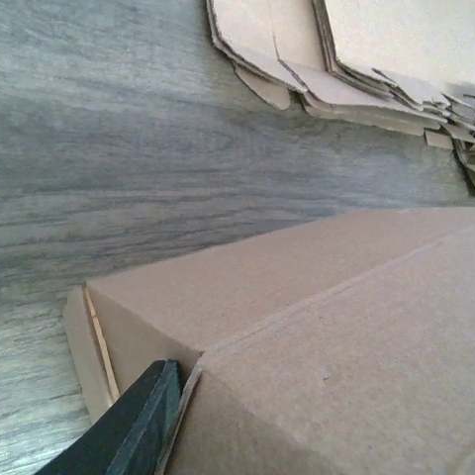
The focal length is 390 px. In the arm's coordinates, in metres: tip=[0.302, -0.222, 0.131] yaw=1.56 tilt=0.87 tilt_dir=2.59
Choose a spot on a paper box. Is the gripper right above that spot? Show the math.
Paper box: at (365, 341)
Spot straight below the gripper: (232, 382)
Offset right in the image ≈ 0.026 m
Offset up in the image ≈ 0.008 m
Image right, in the arm's axes = (cos(yaw), sin(yaw)) = (cos(1.56), sin(1.56)) = (0.011, 1.000)
Image up, in the arm's axes = (-sin(yaw), cos(yaw)) = (-1.000, 0.011)
Move = offset right * image right + offset up * image up = 0.026 * (0.011, 1.000) + 0.008 * (-1.000, 0.011) = (-0.008, 0.026) m
Goal = tip + move = (0.302, -0.222) + (-0.008, 0.026) = (0.294, -0.196) m
Length of the move = sqrt((-0.008)^2 + 0.026^2) = 0.027 m
Lined up (within 0.02 m)? 0.027 >= 0.02, so no
